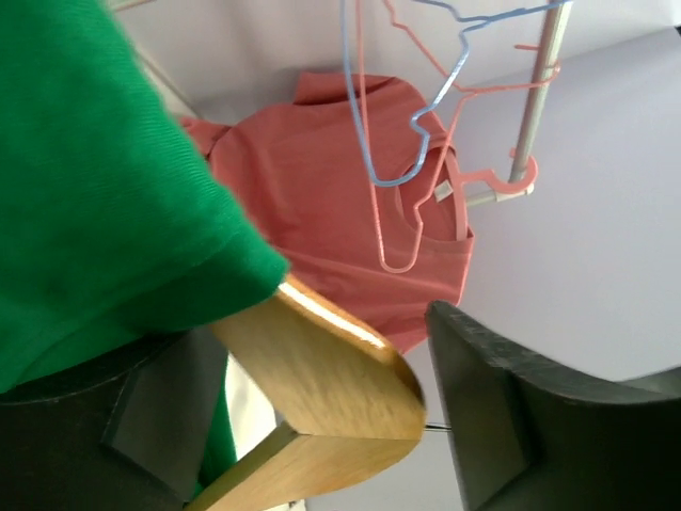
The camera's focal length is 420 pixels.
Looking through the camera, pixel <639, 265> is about 72.0 centimeters away.
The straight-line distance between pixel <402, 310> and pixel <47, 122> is 56.7 centimeters.
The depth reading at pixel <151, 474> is 8.9 centimeters.
